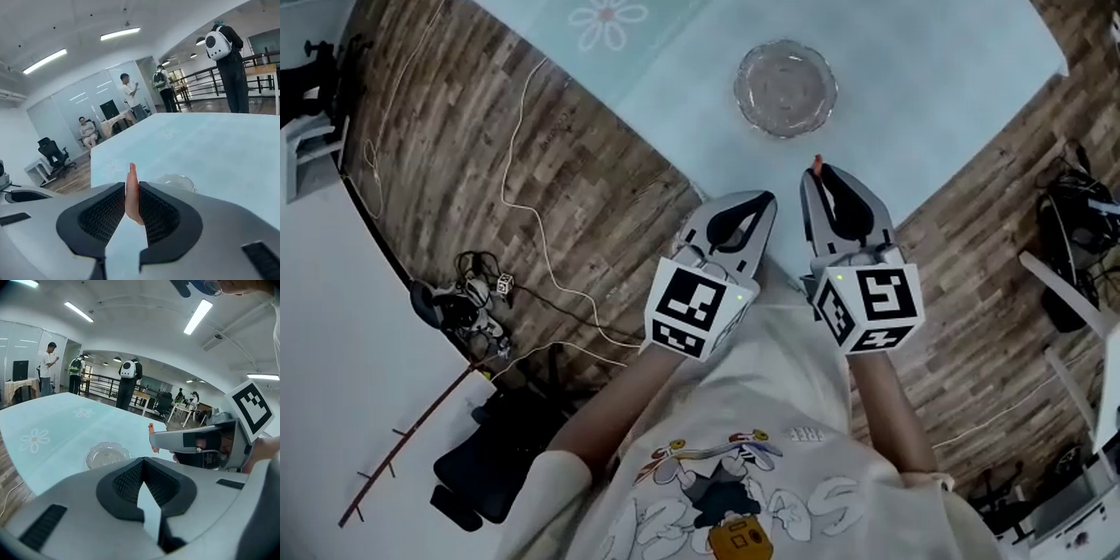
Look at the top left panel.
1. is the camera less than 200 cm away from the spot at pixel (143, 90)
no
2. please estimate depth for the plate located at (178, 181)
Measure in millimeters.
It's roughly 296 mm from the lens.
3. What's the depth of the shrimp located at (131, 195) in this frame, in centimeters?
10.3 cm from the camera.
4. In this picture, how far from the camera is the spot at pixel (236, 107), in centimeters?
131.7 cm from the camera.
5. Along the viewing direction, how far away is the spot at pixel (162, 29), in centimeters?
It's about 247.6 cm away.
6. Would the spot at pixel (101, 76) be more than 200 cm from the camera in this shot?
yes
